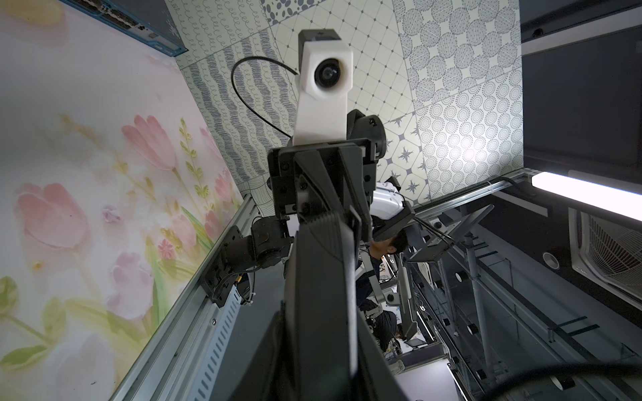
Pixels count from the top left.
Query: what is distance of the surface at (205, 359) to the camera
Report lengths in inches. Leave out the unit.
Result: 13.7
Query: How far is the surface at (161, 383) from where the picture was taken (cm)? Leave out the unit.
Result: 27.4
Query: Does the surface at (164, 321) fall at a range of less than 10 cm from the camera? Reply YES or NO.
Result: NO
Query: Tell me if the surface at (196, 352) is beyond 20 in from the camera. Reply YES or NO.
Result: NO
